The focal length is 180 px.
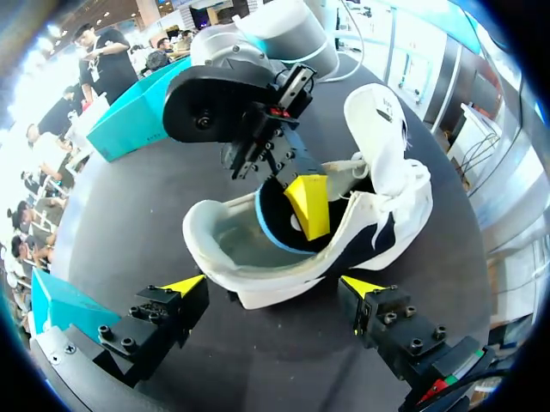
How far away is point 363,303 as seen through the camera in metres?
0.07

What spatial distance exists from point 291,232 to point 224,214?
0.05 metres

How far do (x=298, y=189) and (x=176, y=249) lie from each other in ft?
0.68

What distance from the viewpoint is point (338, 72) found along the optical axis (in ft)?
1.52

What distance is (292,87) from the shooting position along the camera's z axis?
0.350ft

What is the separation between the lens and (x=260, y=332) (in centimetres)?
16.8

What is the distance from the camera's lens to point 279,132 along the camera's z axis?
118 mm

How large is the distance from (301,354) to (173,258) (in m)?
0.21

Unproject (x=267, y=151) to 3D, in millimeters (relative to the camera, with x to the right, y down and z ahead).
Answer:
(-5, -46, 137)

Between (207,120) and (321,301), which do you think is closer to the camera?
(207,120)

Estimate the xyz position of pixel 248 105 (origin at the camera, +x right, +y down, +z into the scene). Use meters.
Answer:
(-0.020, -0.083, 0.126)

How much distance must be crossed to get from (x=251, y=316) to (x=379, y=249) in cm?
15.0

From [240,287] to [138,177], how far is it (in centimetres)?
37.3

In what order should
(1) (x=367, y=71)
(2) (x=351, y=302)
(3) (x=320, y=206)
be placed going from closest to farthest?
1. (2) (x=351, y=302)
2. (3) (x=320, y=206)
3. (1) (x=367, y=71)

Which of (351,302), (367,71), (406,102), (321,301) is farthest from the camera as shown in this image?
(406,102)

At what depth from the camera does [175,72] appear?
34.6 centimetres

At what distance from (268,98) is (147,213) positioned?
0.919ft

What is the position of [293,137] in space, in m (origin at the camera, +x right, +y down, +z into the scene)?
(0.014, -0.051, 0.120)

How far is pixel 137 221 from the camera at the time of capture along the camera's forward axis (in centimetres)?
26.3

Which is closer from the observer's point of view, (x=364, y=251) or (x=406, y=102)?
(x=364, y=251)

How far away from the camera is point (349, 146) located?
0.28 m

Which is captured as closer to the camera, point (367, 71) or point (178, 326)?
point (178, 326)

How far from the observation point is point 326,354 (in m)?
0.14
